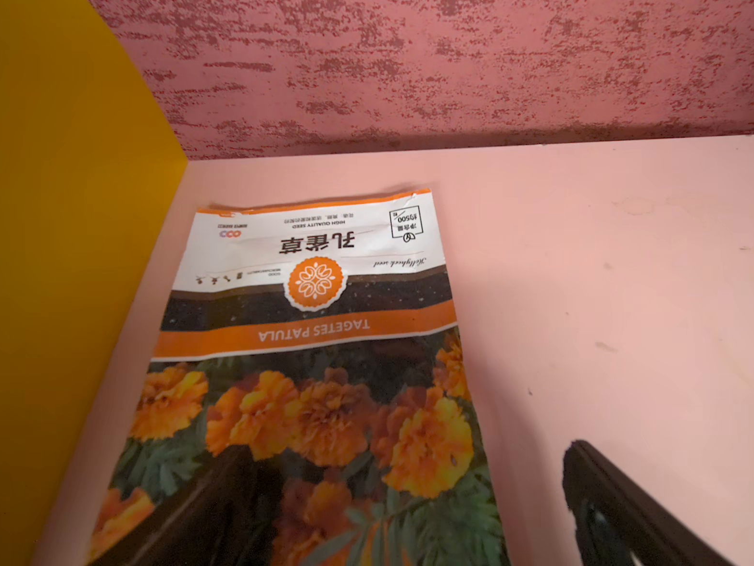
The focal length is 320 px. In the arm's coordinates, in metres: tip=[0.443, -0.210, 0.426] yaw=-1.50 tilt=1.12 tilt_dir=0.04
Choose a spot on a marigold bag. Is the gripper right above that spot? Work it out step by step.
Marigold bag: pixel (306, 448)
Where the gripper would land: (406, 461)
Offset right in the picture ≈ -0.031 m
Offset up in the picture ≈ 0.003 m
Picture right, in the arm's axes = (cos(yaw), sin(yaw)) = (cos(-1.50), sin(-1.50)) = (0.071, -0.997)
Picture up, in the arm's axes = (-sin(yaw), cos(yaw)) = (0.997, 0.071)
Move = offset right · picture right + offset up · picture up = -0.031 · (0.071, -0.997) + 0.003 · (0.997, 0.071) = (0.001, 0.031) m
Goal = tip + move = (0.443, -0.210) + (0.001, 0.031) = (0.444, -0.179) m
Distance to move = √(0.001² + 0.031²) = 0.031 m
Lined up (within 0.02 m)? 0.031 ≥ 0.02, so no
